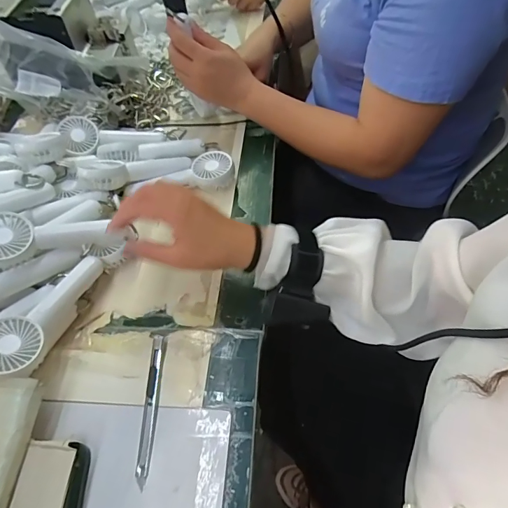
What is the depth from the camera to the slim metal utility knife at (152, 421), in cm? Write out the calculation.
Edges: (160, 335), (140, 491)
Real size across the line of sight ≈ 15.0 cm
Apparent size = sqrt((160 - 140)^2 + (491 - 335)^2) = 157 px
Focal length ≈ 390 px
Distance from the camera = focal length * real size / apparent size = 390 * 15.0 / 157 = 37.3 cm
